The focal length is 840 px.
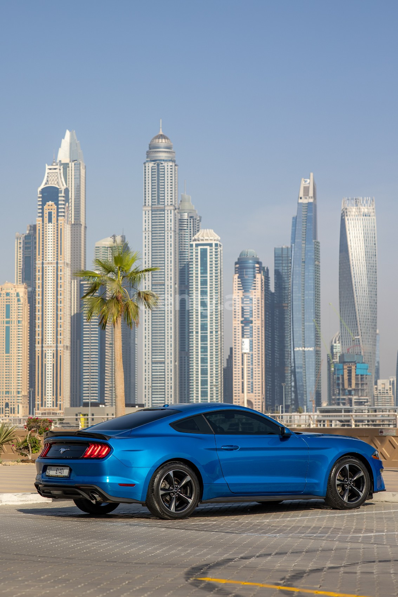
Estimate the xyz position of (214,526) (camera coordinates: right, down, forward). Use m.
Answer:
(0.17, 2.46, 9.09)

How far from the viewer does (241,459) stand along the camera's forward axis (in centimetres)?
977

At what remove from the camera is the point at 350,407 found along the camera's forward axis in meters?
33.7

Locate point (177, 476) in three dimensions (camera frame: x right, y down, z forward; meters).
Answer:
(-0.24, 2.00, 9.42)

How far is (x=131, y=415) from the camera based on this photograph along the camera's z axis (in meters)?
10.3

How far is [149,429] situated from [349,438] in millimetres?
2816

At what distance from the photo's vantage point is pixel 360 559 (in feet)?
23.1

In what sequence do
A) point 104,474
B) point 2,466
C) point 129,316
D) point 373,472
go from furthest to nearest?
point 129,316 > point 2,466 > point 373,472 > point 104,474

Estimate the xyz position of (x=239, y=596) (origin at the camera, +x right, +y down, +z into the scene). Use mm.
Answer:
(265, 1967, 5562)

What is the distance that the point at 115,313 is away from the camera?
2425cm

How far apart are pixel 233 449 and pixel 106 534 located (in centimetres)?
201

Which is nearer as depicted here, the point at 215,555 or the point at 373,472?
the point at 215,555

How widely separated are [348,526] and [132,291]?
18196mm

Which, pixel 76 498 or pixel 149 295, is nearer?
pixel 76 498

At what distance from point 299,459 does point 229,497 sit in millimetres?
1042

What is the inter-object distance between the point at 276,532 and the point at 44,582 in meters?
3.27

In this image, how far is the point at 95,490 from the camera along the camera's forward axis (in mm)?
9102

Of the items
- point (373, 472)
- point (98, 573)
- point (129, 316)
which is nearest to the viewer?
point (98, 573)

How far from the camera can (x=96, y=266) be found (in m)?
24.9

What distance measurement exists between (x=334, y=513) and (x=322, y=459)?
678 mm

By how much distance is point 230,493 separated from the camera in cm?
968

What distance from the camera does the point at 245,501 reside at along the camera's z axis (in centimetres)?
986

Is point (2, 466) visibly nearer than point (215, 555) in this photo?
No
